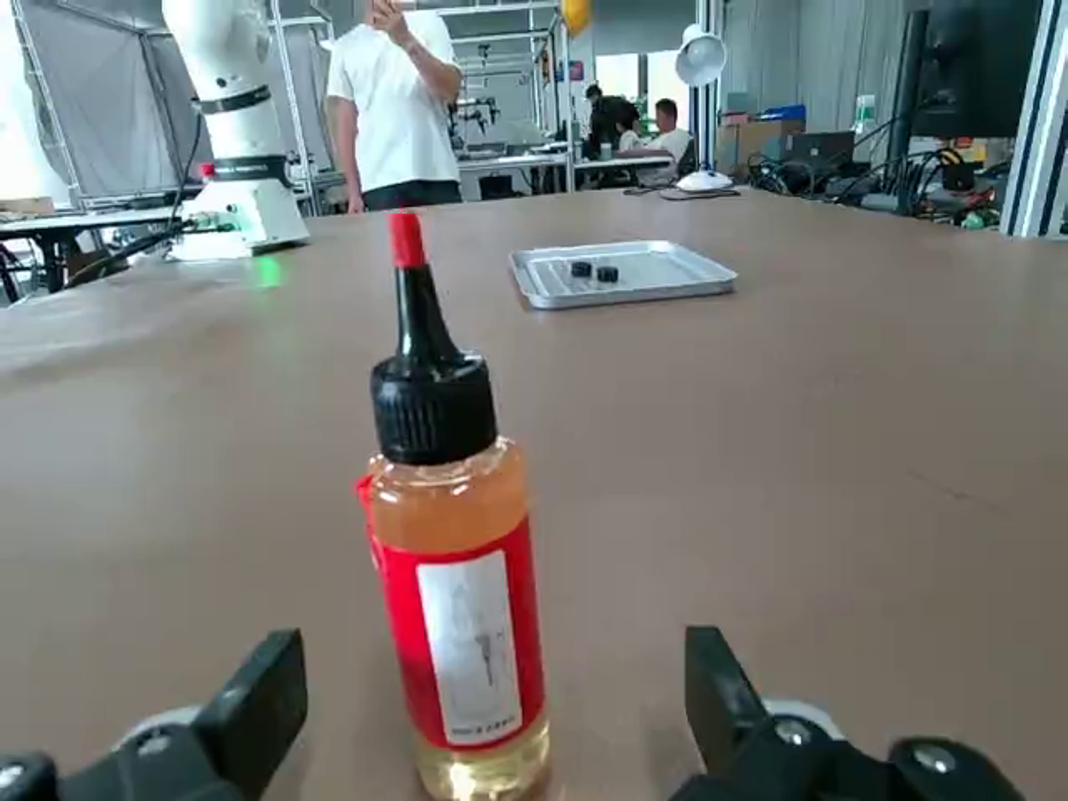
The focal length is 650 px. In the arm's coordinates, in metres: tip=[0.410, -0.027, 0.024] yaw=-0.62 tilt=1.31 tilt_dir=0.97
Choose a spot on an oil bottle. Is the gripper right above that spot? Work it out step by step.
Oil bottle: pixel (456, 618)
Where the gripper would land: (512, 722)
Error right in the image ~ -0.005 m
Error up in the image ~ -0.022 m, after correcting for the viewing angle (in raw pixels, the point is above the landing spot)
Image right, in the arm's axes = (cos(yaw), sin(yaw)) = (cos(-0.62), sin(-0.62)) = (0.814, -0.581)
Image up, in the arm's axes = (-sin(yaw), cos(yaw)) = (0.581, 0.814)
Move = error right * image right + error up * image up = -0.005 * (0.814, -0.581) + (-0.022) * (0.581, 0.814) = (-0.017, -0.015) m
Goal = tip + move = (0.410, -0.027) + (-0.017, -0.015) = (0.393, -0.042) m
Distance to move = sqrt((-0.017)**2 + (-0.015)**2) = 0.023 m
Lined up (within 0.02 m)? 0.023 >= 0.02, so no
